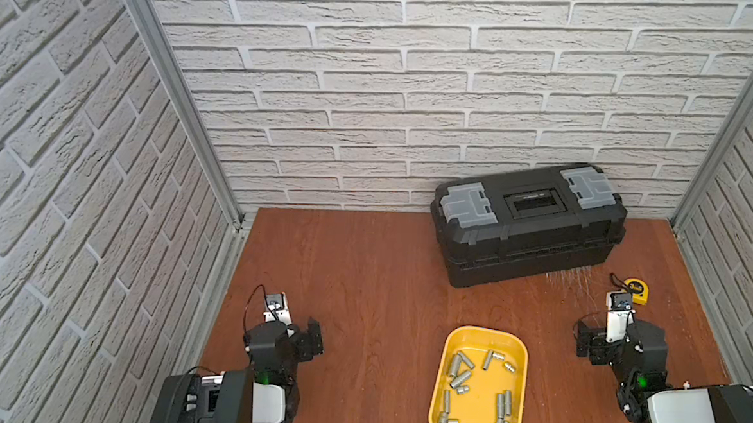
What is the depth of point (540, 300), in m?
1.074
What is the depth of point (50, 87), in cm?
65.5
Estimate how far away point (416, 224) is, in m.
1.229
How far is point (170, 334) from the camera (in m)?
0.979
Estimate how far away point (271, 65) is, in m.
0.949
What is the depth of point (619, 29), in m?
0.893
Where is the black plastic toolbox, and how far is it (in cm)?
(500, 229), 97.4 cm
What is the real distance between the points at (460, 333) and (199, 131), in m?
0.730
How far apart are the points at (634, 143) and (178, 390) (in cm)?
105.0
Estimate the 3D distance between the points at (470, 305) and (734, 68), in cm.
73.4
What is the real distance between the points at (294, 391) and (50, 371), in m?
0.340
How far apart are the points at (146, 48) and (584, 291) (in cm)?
103.9
